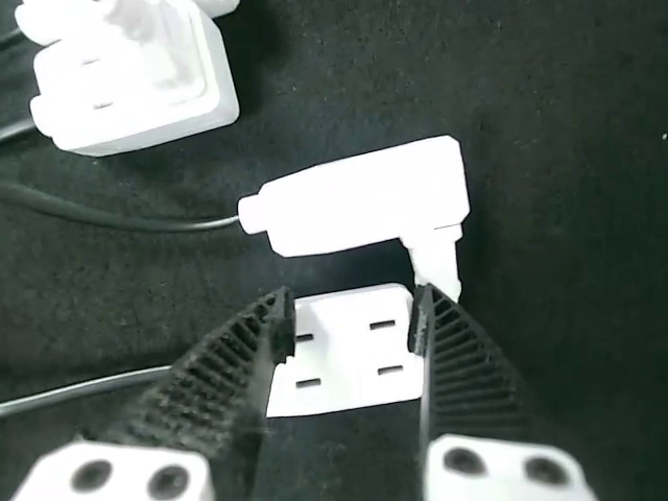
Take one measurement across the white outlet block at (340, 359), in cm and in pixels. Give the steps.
True size ≈ 3.4 cm
Endpoints: (331, 293), (348, 409)
Size in pixels = √((348 − 331)² + (409 − 293)²) = 117 px
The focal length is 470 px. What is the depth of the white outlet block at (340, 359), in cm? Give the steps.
Distance = focal length × true size ÷ size in pixels = 470 × 3.4 ÷ 117 = 13.7 cm
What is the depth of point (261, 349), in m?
0.11
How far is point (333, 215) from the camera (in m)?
0.11
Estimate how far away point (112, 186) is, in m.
0.14
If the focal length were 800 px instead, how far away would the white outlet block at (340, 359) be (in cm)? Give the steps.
Distance = focal length × true size ÷ size in pixels = 800 × 3.4 ÷ 117 = 23.2 cm
